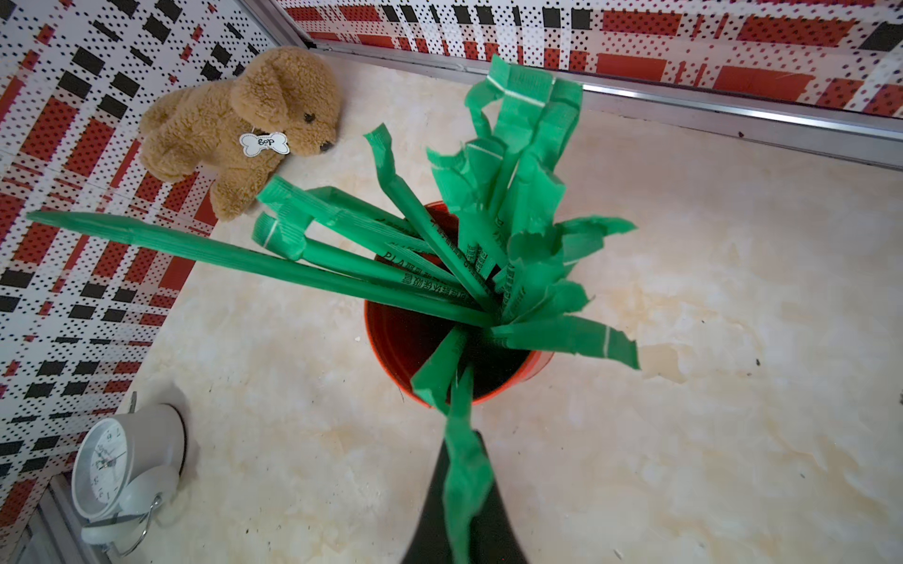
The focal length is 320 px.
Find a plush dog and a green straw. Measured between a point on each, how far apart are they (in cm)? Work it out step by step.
Plush dog: at (283, 97), depth ≈ 34.9 cm
Green straw: at (305, 277), depth ≈ 11.8 cm
Offset in the image plane ≈ 22.8 cm
Depth offset = 34.9 − 11.8 = 23.1 cm
Straight-line distance = √(offset in the image plane² + depth offset²) = √(22.8² + 23.1²) = 32.5 cm
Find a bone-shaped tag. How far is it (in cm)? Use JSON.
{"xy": [274, 142], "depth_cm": 40.2}
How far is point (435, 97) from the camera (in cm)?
40.2
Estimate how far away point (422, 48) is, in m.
0.452
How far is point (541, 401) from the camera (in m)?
0.283
